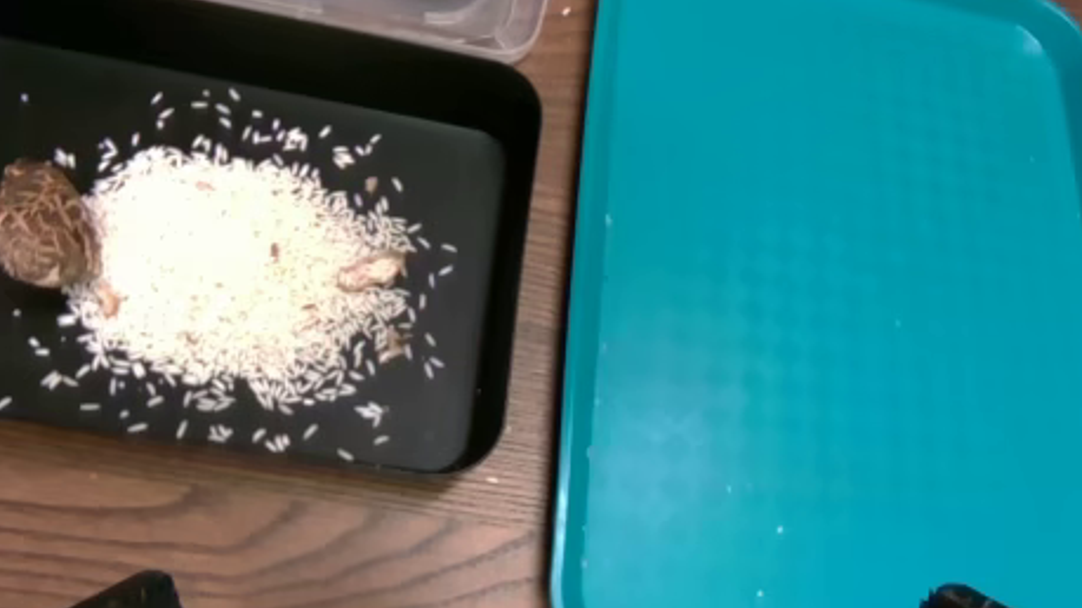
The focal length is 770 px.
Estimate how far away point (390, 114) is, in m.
0.361
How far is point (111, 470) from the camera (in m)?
0.291
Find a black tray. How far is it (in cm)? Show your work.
Location: (15, 31)
Opposite edges: (128, 422), (187, 2)
Size in the image = √((187 − 128)² + (422 − 2)²) = 424 px
Real size ≈ 17.6 cm
Distance from the camera = focal length × real size / size in the image = 770 × 17.6 / 424 = 32.0 cm
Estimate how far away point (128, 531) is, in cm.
28.6
